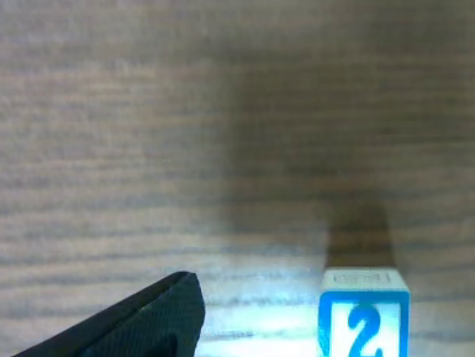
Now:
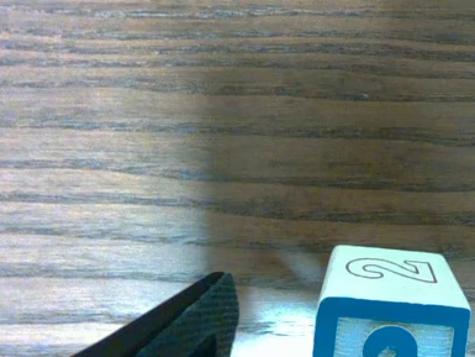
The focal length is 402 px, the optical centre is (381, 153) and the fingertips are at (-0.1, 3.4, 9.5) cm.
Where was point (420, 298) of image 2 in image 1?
[380, 289]
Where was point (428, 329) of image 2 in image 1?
[385, 305]
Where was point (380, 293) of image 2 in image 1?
[356, 288]
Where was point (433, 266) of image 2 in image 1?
[389, 274]
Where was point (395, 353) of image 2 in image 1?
[367, 322]
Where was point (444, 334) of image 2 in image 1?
[395, 307]
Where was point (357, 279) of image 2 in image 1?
[341, 283]
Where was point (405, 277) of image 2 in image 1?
[371, 281]
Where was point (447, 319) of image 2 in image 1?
[396, 298]
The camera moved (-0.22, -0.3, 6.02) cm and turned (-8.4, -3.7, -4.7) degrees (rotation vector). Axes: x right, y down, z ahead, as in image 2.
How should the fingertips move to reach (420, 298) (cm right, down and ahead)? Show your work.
Match in image 1: (380, 289)
Lens distortion: small
Without the rotation = (380, 289) rotated by (8.4, 3.7, 4.7) degrees = (397, 227)
Parallax in y = 227 - 298 = -71 px
Pixels from centre = 227 - 153 = 74 px
Depth = (focal length × move down - pixels from centre × move ahead) / parallax = (402 × (-0.3) - 74 × 6.02) / (-71) = (-120.6 - 445.48) / (-71) = -566.08 / (-71) = 8.0 cm
Right of the camera = (x - centre x) × depth / focal length = (420 - 381) × 8.0 / 402 = 0.8 cm
Down from the camera = (y - centre y) × depth / focal length = (298 - 153) × 8.0 / 402 = 2.9 cm
From the fingertips = (right, down, depth) - fingertips = (0.8, 2.9, 8.0) - (-0.1, 3.4, 9.5) = (0.9, -0.5, -1.5) cm
Between the fingers? maybe
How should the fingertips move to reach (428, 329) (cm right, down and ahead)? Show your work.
Match in image 1: (385, 305)
Lens distortion: small
Without the rotation = (385, 305) rotated by (8.4, 3.7, 4.7) degrees = (401, 242)
Parallax in y = 242 - 329 = -87 px
Pixels from centre = 242 - 153 = 89 px
Depth = (focal length × move down - pixels from centre × move ahead) / parallax = (402 × (-0.3) - 89 × 6.02) / (-87) = (-120.6 - 535.78) / (-87) = -656.38 / (-87) = 7.5 cm
Right of the camera = (x - centre x) × depth / focal length = (428 - 381) × 7.5 / 402 = 0.9 cm
Down from the camera = (y - centre y) × depth / focal length = (329 - 153) × 7.5 / 402 = 3.3 cm
From the fingertips = (right, down, depth) - fingertips = (0.9, 3.3, 7.5) - (-0.1, 3.4, 9.5) = (1.0, -0.1, -2.0) cm
Between the fingers? yes
